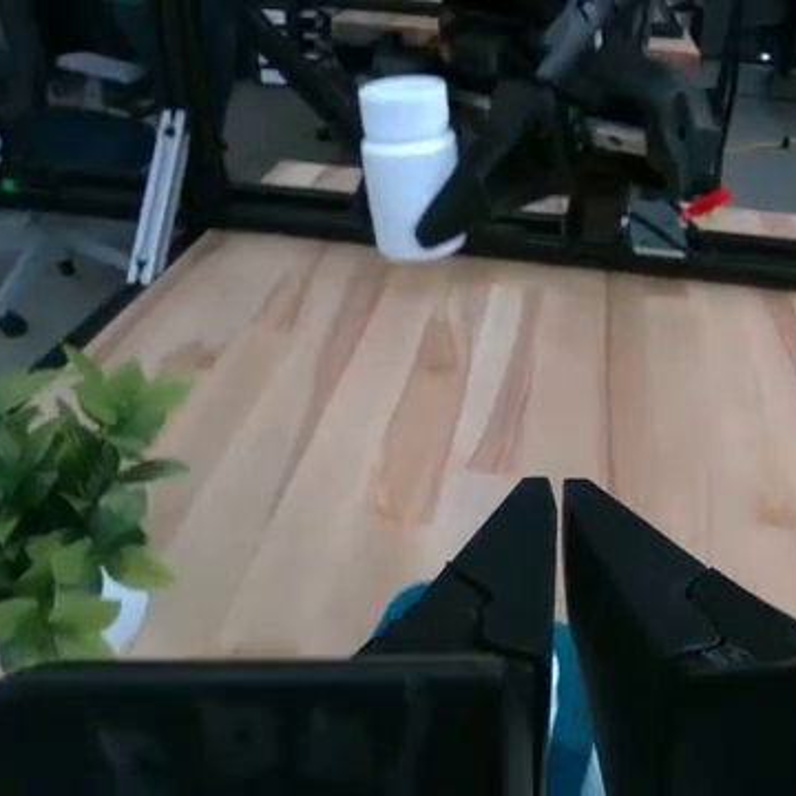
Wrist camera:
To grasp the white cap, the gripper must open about 3.6 cm.
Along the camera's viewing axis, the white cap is 28.6 cm out.
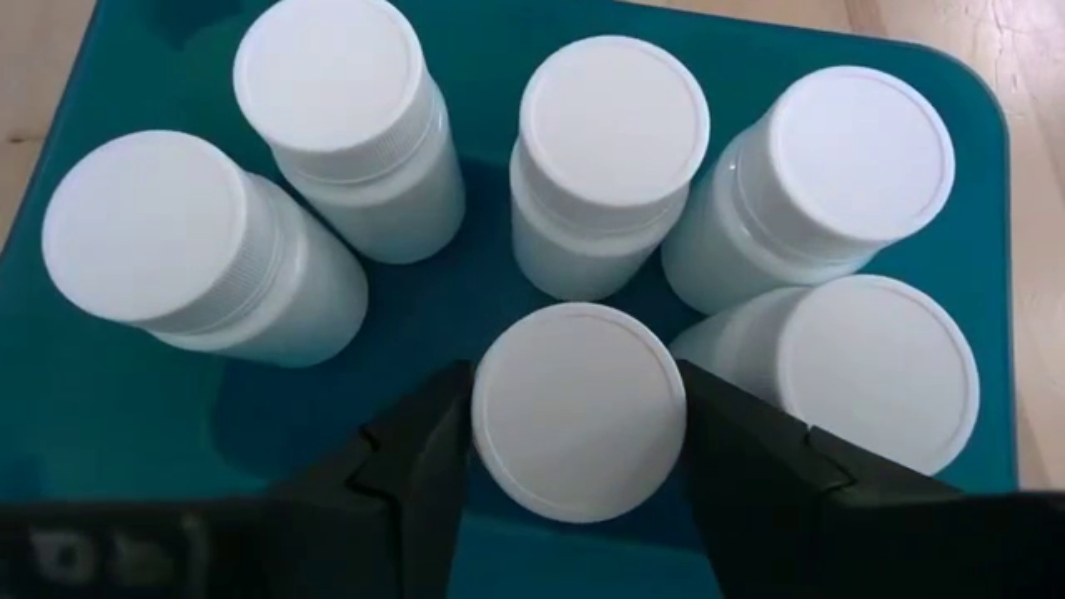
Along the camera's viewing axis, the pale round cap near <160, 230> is 9.3 cm out.
